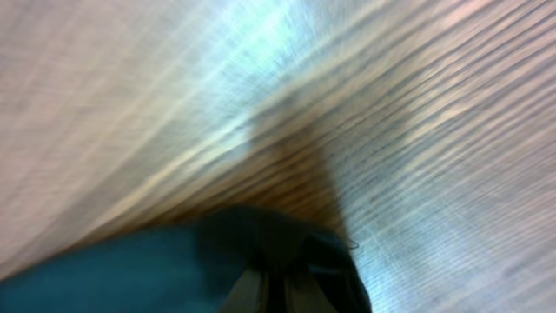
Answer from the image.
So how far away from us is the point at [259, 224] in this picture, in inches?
6.5 inches
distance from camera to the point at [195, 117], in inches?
6.2 inches
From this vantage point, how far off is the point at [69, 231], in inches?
7.3 inches
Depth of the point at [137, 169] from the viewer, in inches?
6.6 inches
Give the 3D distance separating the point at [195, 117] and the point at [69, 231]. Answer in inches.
4.7 inches
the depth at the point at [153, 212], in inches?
6.9 inches
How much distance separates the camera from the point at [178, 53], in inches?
5.9 inches
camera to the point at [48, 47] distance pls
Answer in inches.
6.1 inches
